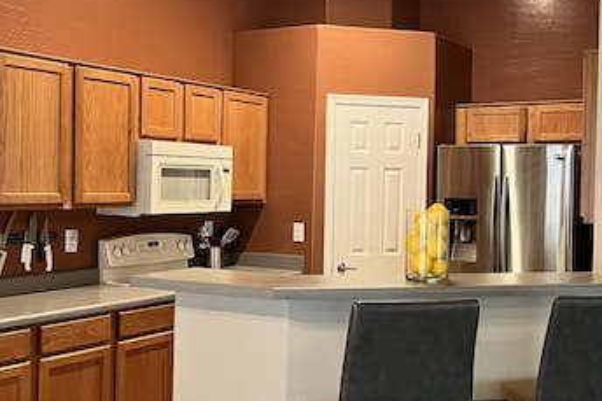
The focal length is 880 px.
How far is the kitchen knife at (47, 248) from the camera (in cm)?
453.9
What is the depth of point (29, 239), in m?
4.457
